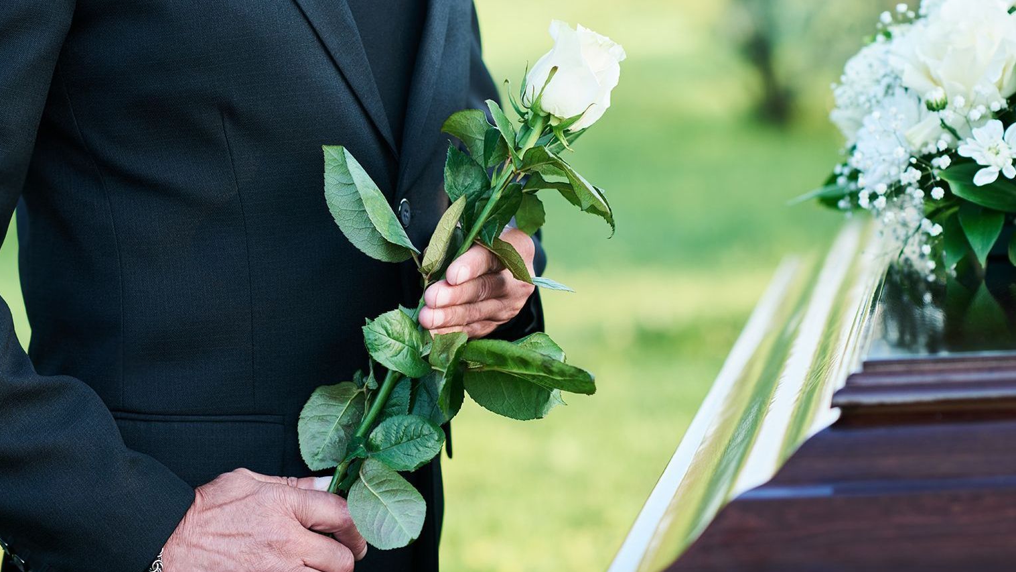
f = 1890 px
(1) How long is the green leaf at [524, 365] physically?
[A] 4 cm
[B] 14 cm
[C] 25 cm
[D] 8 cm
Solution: D
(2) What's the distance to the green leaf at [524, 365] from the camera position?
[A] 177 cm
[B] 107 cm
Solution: B
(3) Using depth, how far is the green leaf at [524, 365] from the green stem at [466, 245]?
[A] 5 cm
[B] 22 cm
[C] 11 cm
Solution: C
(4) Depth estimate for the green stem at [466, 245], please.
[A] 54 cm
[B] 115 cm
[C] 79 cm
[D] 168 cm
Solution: B
